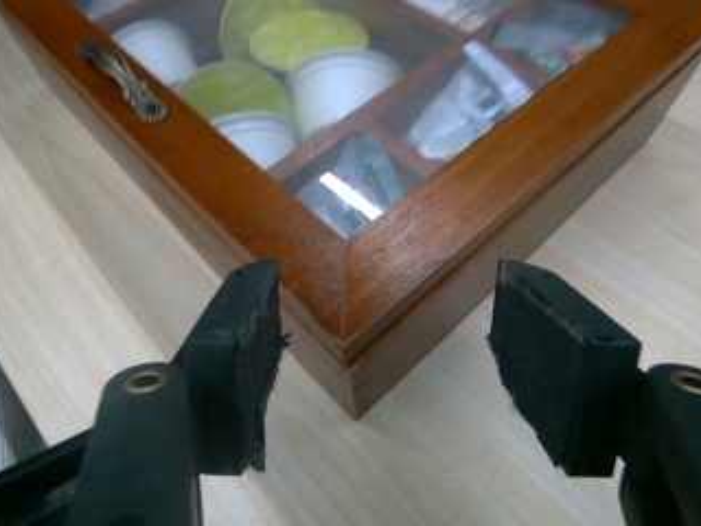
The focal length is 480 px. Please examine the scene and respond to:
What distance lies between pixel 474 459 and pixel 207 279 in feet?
0.397

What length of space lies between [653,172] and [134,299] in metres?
0.235

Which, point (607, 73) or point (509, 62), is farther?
point (509, 62)

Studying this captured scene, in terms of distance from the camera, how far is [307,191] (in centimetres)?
15.0

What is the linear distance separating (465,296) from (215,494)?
10.3 cm

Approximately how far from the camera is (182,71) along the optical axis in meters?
0.185

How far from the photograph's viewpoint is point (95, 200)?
220mm

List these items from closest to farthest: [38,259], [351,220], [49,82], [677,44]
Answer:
[351,220]
[677,44]
[38,259]
[49,82]

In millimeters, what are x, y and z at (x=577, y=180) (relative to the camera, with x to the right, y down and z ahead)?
(79, -29, 166)

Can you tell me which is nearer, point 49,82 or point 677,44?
point 677,44

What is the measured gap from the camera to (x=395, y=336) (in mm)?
129

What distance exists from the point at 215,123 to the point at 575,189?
131 millimetres

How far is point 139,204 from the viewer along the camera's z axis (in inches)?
8.55

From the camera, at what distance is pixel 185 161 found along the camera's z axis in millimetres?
142

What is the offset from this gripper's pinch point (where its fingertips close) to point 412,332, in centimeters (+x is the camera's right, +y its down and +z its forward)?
(1.0, 1.3, 2.5)

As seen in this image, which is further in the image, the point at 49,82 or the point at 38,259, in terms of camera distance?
the point at 49,82

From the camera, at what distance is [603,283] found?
0.189 meters

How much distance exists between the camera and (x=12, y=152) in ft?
0.782

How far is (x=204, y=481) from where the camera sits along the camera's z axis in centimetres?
15.4

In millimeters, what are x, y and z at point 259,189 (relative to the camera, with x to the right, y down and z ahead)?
(-26, -21, 135)

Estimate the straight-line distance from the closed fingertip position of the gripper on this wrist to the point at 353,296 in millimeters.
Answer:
9

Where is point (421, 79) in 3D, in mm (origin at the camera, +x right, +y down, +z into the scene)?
(27, -69, 179)

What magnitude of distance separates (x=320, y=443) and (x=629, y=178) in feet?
0.586

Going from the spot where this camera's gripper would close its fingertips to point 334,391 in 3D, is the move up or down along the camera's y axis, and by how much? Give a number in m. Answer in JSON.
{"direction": "down", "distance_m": 0.035}

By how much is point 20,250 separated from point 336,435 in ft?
0.526

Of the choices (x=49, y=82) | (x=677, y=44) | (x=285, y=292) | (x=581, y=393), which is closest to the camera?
(x=581, y=393)

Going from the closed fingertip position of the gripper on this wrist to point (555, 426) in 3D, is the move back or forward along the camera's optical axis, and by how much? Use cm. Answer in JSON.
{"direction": "back", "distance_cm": 3.7}
